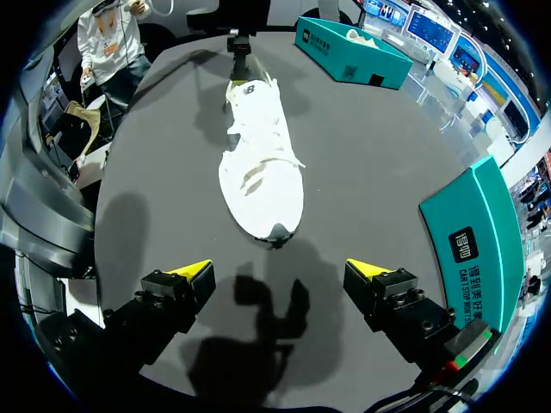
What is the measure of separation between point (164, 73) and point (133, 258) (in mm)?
602

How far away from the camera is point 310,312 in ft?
0.656

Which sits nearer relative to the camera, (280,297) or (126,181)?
(280,297)

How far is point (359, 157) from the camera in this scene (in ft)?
1.019

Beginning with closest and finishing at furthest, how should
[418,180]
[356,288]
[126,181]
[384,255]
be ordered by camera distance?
[356,288] < [384,255] < [126,181] < [418,180]

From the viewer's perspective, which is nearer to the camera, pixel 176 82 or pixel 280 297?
pixel 280 297

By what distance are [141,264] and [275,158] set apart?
24.5 cm

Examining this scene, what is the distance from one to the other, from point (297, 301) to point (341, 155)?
250mm

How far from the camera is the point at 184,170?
0.274 metres

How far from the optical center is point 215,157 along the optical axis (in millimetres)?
288

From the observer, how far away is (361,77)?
1.381 feet

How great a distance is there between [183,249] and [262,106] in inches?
8.54

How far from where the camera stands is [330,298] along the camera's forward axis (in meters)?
0.209

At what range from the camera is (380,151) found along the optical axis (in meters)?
0.323

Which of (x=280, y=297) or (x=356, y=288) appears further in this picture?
(x=280, y=297)

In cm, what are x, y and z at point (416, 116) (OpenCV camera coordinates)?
(44.6, -26.4, 41.5)

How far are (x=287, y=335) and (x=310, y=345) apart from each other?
3.5cm

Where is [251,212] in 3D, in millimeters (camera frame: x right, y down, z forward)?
(-27, 14, 194)

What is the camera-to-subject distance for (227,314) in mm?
192

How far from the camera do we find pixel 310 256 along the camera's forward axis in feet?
0.761

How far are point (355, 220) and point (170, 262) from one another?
0.913 ft

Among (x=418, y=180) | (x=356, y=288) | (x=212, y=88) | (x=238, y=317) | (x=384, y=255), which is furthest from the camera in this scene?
(x=212, y=88)

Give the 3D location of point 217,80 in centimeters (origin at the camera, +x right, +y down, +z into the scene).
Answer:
(-16.1, -31.8, 39.6)
